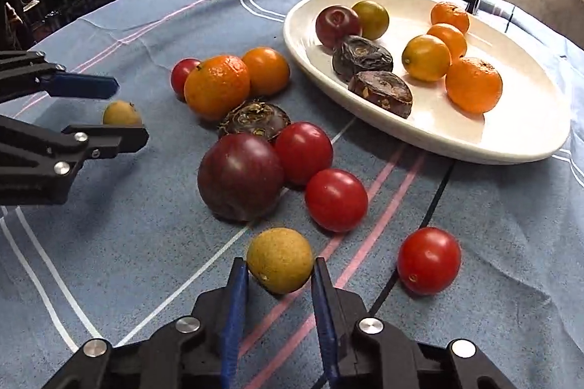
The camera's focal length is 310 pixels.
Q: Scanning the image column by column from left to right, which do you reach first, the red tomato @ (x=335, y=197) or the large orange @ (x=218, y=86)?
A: the large orange
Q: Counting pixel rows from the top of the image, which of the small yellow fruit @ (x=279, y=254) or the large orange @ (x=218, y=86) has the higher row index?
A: the small yellow fruit
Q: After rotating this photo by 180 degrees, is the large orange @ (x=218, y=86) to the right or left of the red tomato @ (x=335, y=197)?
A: right
